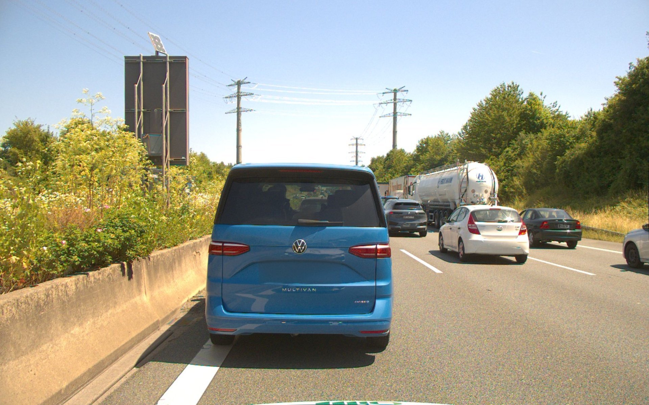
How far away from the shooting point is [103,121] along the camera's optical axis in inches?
250

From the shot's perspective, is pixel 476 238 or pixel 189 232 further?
pixel 476 238

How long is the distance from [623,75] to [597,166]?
20.8ft

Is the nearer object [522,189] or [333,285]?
[333,285]

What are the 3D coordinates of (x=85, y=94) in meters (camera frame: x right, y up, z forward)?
(-2.70, 1.11, 6.03)

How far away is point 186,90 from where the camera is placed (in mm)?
10905

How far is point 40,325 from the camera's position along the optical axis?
4207 mm

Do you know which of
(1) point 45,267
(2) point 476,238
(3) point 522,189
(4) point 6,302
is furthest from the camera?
(3) point 522,189

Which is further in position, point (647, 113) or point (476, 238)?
point (647, 113)

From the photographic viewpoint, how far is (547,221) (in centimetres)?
1950

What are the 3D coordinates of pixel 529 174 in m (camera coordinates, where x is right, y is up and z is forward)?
(20.28, 2.43, 55.40)

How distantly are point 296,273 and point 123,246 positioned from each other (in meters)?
2.24

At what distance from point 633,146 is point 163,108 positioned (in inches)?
1340

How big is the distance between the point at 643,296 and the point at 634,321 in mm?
2388

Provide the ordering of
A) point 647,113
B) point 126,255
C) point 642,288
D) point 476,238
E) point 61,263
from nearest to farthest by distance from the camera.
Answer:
point 61,263 → point 126,255 → point 642,288 → point 476,238 → point 647,113

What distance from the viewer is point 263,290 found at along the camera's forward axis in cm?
494

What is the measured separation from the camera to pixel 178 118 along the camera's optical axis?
10877 millimetres

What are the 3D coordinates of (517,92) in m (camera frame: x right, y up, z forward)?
(22.71, 12.34, 66.25)

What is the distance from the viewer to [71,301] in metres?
4.72

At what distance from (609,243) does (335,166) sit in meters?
20.6

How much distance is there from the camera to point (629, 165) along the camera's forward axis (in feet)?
114

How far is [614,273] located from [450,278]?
13.7 ft

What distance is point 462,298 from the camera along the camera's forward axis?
872cm
